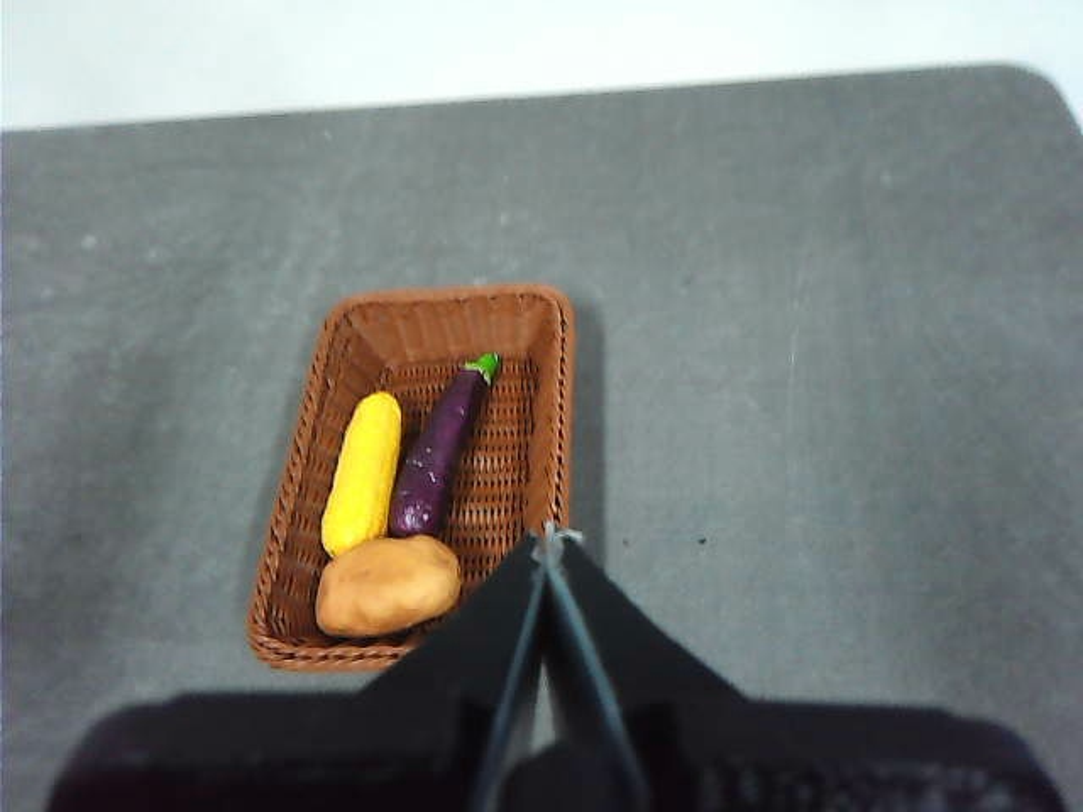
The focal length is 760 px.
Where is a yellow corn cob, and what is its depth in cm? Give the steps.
Pixel: (356, 515)
Edges: (335, 470), (394, 479)
Apparent span = √((394 - 335)² + (479 - 470)²) = 60 px
Actual span ≈ 4.0 cm
Depth = focal length · actual span / apparent span = 760 · 4.0 / 60 = 50.7 cm
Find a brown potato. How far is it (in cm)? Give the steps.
Pixel: (390, 584)
Edges: (318, 591), (461, 580)
Apparent span = √((461 - 318)² + (591 - 580)²) = 143 px
Actual span ≈ 8.8 cm
Depth = focal length · actual span / apparent span = 760 · 8.8 / 143 = 46.8 cm
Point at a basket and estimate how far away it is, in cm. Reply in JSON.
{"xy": [400, 342], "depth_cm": 61.5}
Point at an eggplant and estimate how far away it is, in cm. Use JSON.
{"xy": [423, 489], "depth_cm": 50.5}
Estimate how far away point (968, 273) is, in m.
0.639
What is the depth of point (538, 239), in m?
0.710
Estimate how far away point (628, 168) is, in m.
0.755
